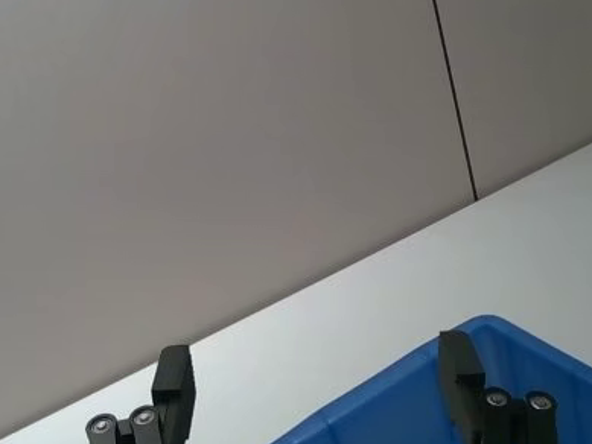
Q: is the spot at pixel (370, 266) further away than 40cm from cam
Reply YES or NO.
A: YES
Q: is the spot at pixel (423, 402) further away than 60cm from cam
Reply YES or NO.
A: NO
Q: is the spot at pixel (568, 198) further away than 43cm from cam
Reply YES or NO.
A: YES
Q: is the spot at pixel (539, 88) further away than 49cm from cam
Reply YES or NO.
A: YES
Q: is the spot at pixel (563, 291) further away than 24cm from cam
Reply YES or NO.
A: YES
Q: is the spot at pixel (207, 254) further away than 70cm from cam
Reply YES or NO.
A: NO
